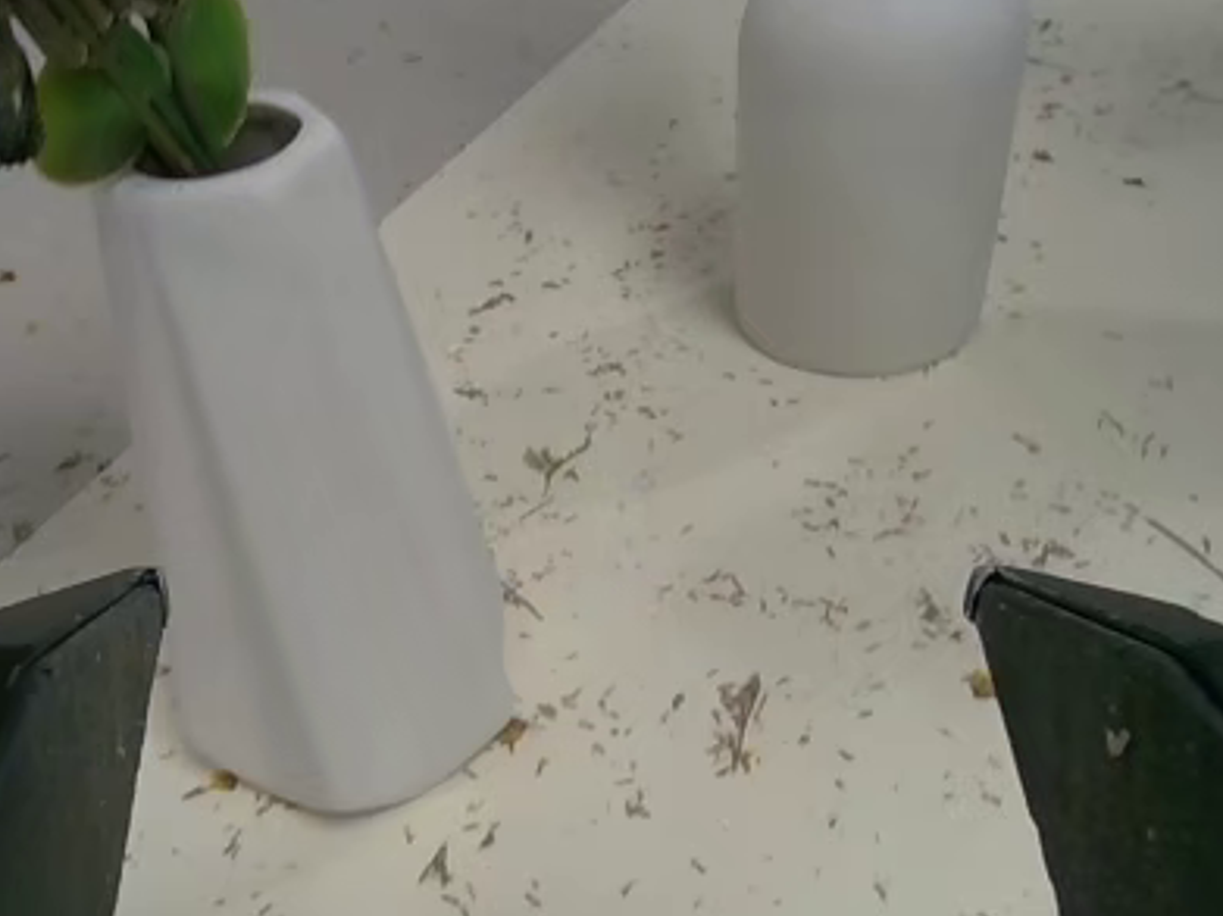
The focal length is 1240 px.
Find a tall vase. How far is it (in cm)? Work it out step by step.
Pixel: (889, 26)
Edges: (739, 95), (1014, 100)
Size in the image = √((1014 − 739)² + (100 − 95)²) = 275 px
Actual size ≈ 7.0 cm
Distance = focal length × actual size / size in the image = 1240 × 7.0 / 275 = 31.6 cm
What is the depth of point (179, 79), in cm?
18.8
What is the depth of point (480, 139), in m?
0.522
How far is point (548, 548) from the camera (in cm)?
32.6
